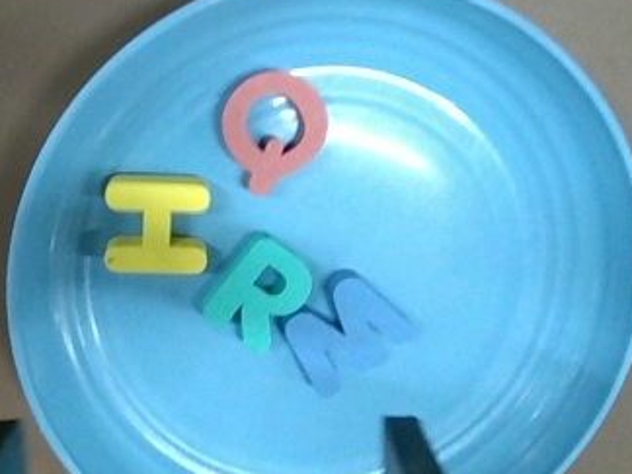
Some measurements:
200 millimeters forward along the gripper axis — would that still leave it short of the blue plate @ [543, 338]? No.
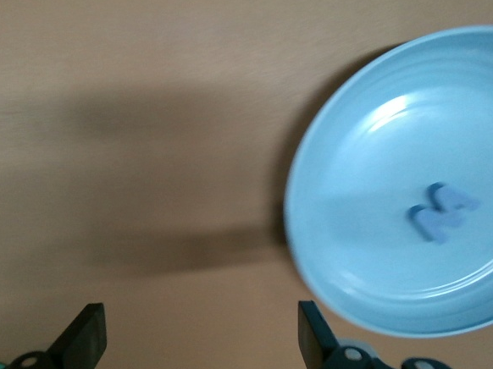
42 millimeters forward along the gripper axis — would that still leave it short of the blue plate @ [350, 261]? Yes.
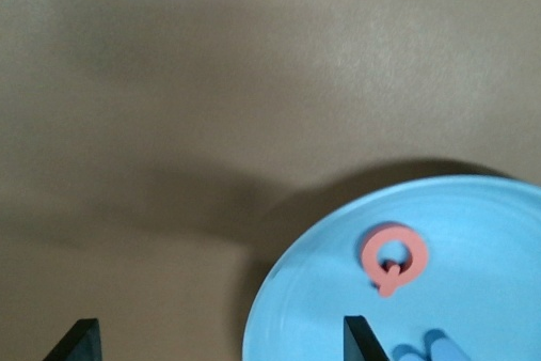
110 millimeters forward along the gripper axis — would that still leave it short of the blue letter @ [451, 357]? No.
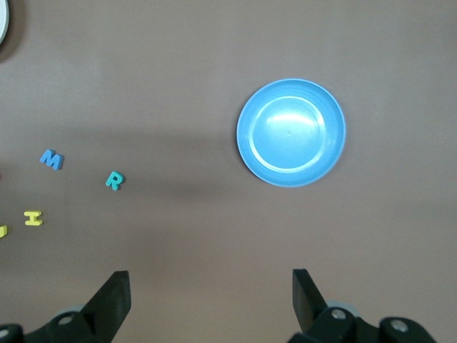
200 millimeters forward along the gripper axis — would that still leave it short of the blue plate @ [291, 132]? Yes.
